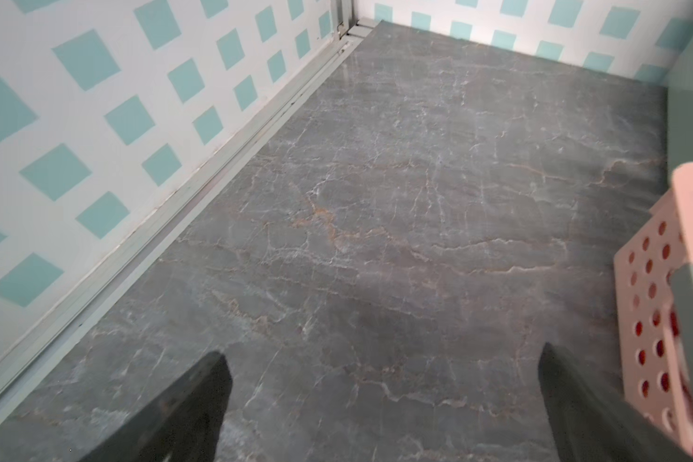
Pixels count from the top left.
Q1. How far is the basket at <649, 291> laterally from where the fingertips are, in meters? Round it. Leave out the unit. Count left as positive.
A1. -0.15

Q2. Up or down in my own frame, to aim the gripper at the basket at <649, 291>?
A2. down

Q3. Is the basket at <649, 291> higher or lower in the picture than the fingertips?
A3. Higher

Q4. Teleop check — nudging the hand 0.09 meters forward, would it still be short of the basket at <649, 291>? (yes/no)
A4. No

